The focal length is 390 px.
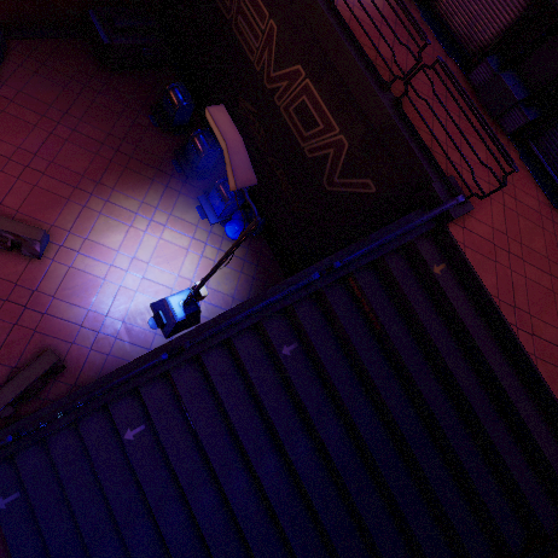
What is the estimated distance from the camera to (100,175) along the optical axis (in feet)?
35.9

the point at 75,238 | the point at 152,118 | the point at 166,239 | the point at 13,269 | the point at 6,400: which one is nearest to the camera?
the point at 6,400

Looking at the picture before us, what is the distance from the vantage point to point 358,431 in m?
7.78

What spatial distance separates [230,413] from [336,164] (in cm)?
635

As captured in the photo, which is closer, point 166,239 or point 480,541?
point 480,541

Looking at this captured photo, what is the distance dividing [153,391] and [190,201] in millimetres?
6252

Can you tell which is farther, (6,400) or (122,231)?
(122,231)

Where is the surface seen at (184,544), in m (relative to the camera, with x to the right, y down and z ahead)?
(-1.84, 5.05, 7.74)

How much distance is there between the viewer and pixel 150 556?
25.4 ft

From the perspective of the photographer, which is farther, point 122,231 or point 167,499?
point 122,231

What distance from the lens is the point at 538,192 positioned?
404 inches

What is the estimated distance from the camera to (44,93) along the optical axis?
10934mm

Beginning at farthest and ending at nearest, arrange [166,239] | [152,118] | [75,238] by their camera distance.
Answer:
[152,118], [166,239], [75,238]

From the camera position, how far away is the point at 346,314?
802 cm

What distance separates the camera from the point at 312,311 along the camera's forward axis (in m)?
8.13

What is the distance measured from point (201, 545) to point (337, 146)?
9.11m

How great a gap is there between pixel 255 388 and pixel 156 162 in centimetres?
792

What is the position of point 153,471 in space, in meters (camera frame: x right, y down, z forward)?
(-2.51, 3.79, 7.87)

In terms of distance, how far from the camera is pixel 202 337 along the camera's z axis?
657 cm

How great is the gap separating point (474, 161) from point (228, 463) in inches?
346

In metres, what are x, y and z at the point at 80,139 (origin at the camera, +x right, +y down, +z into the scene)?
(-5.93, -4.18, 11.00)

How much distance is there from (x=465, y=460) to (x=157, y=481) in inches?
234

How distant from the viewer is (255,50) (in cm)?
1038
